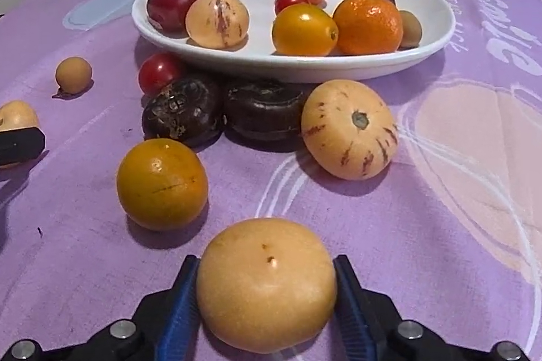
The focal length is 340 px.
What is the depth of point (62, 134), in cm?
19.3
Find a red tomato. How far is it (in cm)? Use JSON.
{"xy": [159, 73], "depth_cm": 18.7}
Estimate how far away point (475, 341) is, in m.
0.108
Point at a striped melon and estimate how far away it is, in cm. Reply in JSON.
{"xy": [349, 129], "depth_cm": 14.3}
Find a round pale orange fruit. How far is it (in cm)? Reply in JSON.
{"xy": [266, 276], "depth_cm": 9.6}
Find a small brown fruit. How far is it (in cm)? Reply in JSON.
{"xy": [74, 73], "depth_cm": 20.9}
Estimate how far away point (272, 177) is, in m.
0.164
